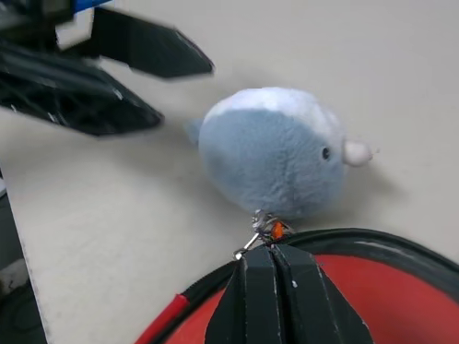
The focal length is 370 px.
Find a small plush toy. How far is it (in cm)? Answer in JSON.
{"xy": [278, 157], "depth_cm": 17.1}
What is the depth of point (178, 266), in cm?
20.8
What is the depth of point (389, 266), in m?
0.177
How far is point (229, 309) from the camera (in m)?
0.072
